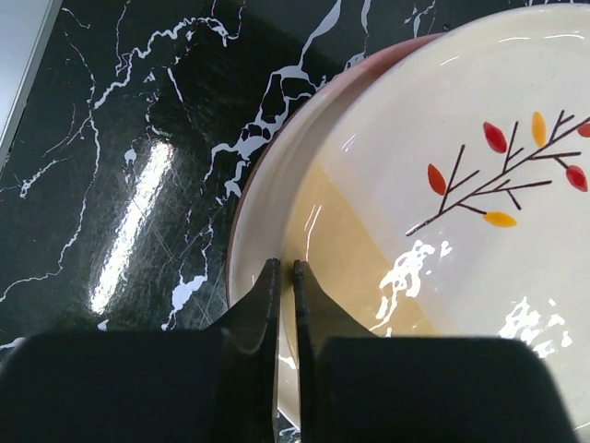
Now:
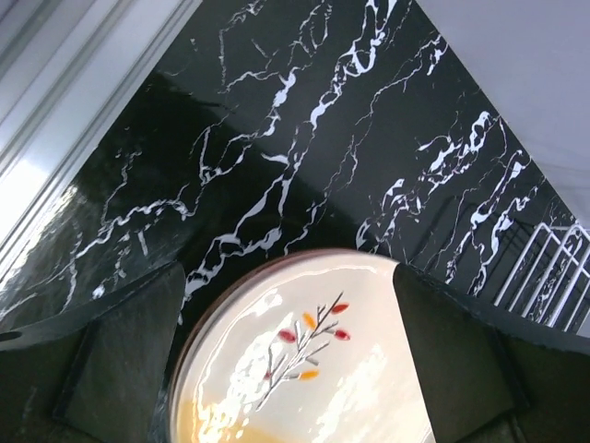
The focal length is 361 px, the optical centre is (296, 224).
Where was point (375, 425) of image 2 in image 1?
[543, 328]
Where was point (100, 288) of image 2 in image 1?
[132, 150]
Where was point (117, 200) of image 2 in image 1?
[130, 21]
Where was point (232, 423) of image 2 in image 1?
hidden
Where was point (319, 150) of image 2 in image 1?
out of view
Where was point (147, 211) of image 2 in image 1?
[173, 35]
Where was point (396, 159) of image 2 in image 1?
out of view
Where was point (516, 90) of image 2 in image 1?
out of view
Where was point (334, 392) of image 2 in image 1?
[472, 272]
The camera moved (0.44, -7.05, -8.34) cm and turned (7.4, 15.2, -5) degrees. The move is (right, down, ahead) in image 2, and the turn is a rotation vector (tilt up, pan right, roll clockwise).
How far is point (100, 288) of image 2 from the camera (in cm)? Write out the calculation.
In image 1: (132, 150)
Lens distortion: small
Corrected for the turn = (132, 150) rotated by (-7.4, -15.2, 5) degrees = (10, 169)
Parallax in y = 169 - 288 = -119 px
Pixels from centre = 169 - 224 = -55 px
Depth = (focal length · move down - pixels from centre · move ahead) / parallax = (361 · (-7.05) - (-55) · (-8.34)) / (-119) = (-2545.05 - 458.7) / (-119) = -3003.75 / (-119) = 25.2 cm
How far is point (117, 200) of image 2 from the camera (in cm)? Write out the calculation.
In image 1: (130, 21)
Lens distortion: small
Corrected for the turn = (130, 21) rotated by (-7.4, -15.2, 5) degrees = (32, 32)
Parallax in y = 32 - 200 = -168 px
Pixels from centre = 32 - 224 = -192 px
Depth = (focal length · move down - pixels from centre · move ahead) / parallax = (361 · (-7.05) - (-192) · (-8.34)) / (-168) = (-2545.05 - 1601.28) / (-168) = -4146.33 / (-168) = 24.7 cm
